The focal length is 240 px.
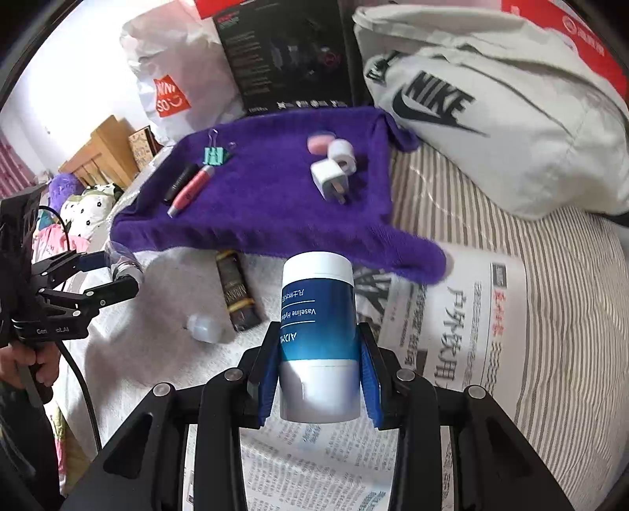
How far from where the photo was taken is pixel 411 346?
0.15 m

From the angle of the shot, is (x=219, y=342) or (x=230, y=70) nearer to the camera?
(x=219, y=342)

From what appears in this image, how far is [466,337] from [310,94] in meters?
0.40

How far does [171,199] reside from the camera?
0.905 ft

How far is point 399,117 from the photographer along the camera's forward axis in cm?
25.5

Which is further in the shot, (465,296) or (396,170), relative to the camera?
(396,170)

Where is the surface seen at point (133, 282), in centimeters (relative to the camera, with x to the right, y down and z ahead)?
(-15.6, 1.2, 15.9)

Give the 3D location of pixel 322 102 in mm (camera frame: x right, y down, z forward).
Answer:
(5, -274, 332)

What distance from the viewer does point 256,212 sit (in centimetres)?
23.5

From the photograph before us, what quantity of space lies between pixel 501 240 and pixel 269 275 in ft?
0.71

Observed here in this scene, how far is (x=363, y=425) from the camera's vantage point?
0.13 m

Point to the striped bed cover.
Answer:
(530, 251)

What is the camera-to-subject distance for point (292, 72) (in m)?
0.29

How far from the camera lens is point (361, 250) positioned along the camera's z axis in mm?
171

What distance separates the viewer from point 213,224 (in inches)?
7.59

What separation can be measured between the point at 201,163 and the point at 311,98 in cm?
20.8

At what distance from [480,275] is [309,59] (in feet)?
1.20

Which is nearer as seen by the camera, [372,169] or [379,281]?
[379,281]
